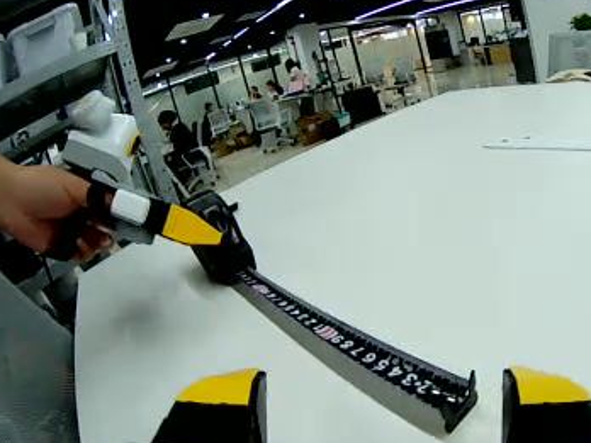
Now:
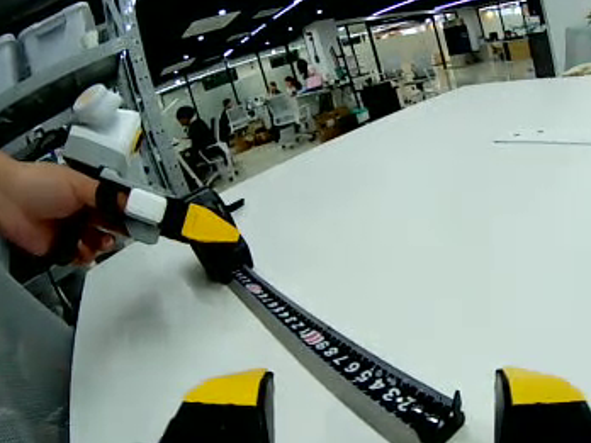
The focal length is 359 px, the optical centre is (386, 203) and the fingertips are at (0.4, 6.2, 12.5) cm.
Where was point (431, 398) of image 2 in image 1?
[447, 380]
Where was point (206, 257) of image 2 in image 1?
[206, 258]
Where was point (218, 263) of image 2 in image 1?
[220, 265]
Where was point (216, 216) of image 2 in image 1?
[199, 218]
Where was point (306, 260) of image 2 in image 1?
[308, 260]
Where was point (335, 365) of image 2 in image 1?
[353, 356]
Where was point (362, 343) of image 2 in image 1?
[376, 335]
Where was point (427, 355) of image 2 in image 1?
[437, 345]
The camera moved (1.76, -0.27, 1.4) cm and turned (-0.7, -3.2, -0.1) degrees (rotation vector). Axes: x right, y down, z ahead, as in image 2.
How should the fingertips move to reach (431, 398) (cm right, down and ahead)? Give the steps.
Match in image 1: (447, 380)
Lens distortion: large, but it has little effect on this depth
Corrected for the turn = (447, 380) rotated by (0.7, 3.2, 0.1) degrees = (467, 377)
Disparity in x = 467 − 431 = 36 px
Pixels from centre = 467 − 386 = 81 px
Depth = (focal length × move right − pixels from centre × move ahead) ÷ disparity = (359 × 1.76 − 81 × 1.4) ÷ 36 = (631.84 − 113.4) ÷ 36 = 518.44 ÷ 36 = 14.4 cm
Right of the camera ≈ 2.0 cm
Down from the camera ≈ 8.8 cm
From the fingertips = (right, down, depth) − fingertips = (2.0, 8.8, 14.4) − (0.4, 6.2, 12.5) = (1.6, 2.6, 1.9) cm
Would the fingertips close on that exact spot? no
